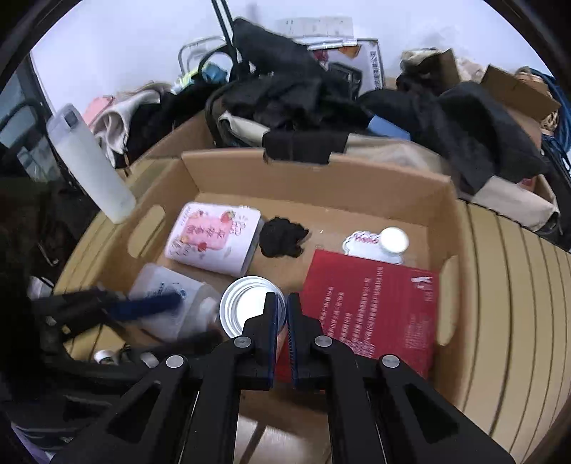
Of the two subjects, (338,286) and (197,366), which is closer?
(197,366)

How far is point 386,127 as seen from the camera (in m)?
0.421

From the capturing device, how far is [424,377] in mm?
100

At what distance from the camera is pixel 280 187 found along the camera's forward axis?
9.48 inches

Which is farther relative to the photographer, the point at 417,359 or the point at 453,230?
the point at 453,230

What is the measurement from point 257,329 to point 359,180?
0.168 m

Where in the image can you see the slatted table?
[517,285]

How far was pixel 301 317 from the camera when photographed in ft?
0.321

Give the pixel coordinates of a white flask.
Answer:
(89, 160)

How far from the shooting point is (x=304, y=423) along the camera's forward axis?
102 mm

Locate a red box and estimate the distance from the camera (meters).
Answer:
(371, 307), 0.137 meters

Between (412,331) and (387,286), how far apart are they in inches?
1.48

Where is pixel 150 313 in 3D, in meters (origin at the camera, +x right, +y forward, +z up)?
(-0.097, 0.134, -0.052)

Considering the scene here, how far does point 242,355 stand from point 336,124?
400 mm

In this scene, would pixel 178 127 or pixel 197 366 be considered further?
pixel 178 127

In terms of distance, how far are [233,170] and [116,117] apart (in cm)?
46.5

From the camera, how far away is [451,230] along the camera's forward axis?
0.466ft

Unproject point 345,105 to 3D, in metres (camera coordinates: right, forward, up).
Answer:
(0.117, 0.335, 0.252)

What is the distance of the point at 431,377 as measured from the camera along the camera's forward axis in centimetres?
10.5

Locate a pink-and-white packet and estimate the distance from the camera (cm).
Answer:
[214,237], 22.2 cm

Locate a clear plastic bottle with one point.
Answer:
(188,308)

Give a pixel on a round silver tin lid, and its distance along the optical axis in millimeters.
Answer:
(246, 307), 130 millimeters

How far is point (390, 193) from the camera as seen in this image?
0.193 meters
